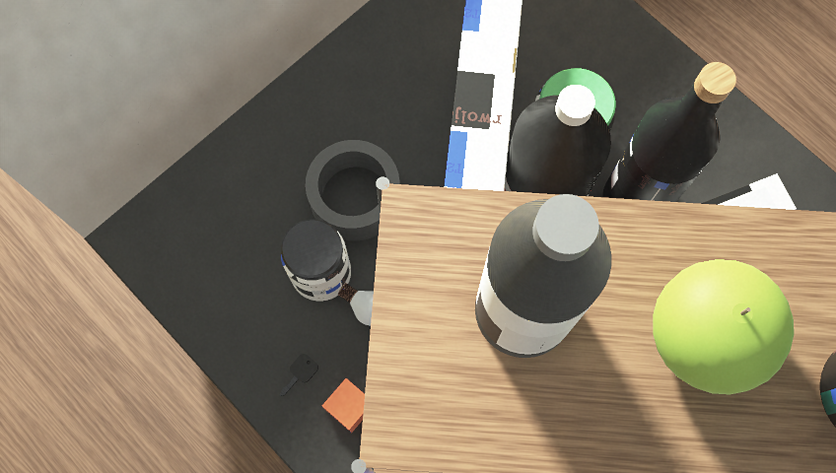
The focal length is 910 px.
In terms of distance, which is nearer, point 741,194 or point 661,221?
point 661,221

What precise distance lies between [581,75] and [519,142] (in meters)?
0.207

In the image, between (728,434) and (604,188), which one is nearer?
(728,434)

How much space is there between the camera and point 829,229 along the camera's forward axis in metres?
0.632

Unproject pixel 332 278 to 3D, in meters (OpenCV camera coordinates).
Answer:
(-0.088, 0.043, 0.939)

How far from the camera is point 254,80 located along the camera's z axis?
1.240m

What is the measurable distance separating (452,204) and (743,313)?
208 mm

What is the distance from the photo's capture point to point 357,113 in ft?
3.542

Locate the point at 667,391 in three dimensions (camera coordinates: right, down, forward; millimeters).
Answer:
(164, 102, 599)

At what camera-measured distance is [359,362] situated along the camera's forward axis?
3.258 feet

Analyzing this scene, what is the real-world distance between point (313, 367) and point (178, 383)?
2.962ft

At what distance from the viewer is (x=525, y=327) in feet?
1.693

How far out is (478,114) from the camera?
0.862 meters

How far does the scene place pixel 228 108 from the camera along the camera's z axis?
1.244m

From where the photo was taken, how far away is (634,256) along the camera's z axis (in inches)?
24.66

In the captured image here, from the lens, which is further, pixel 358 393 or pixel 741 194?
pixel 741 194

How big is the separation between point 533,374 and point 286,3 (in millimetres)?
716
